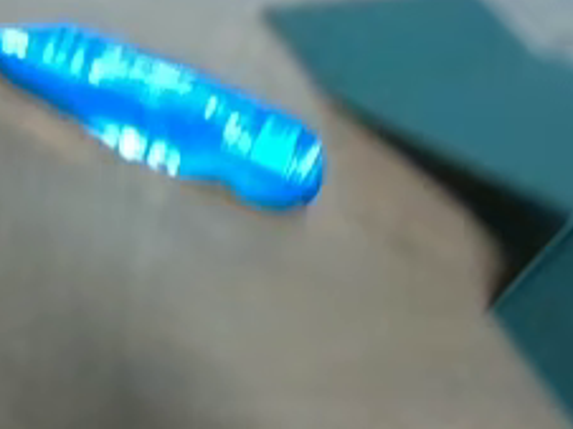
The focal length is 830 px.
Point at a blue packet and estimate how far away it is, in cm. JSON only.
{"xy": [183, 125], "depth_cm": 40.5}
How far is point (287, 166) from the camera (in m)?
0.401
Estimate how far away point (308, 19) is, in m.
0.533
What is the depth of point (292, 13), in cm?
53.2
